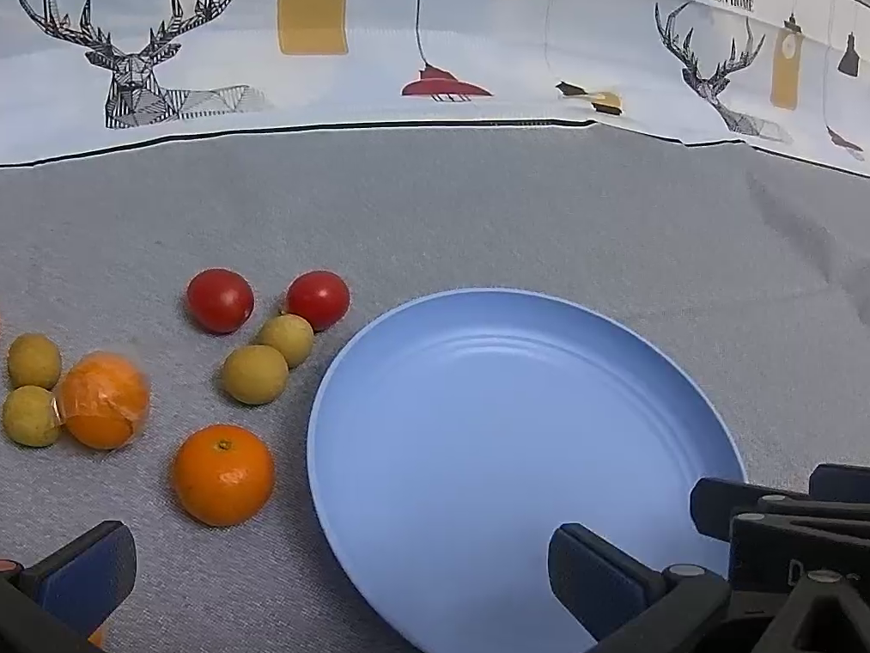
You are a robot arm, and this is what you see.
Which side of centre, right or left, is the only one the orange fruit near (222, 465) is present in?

Left

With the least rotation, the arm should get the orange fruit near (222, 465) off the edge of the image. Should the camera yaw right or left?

Right

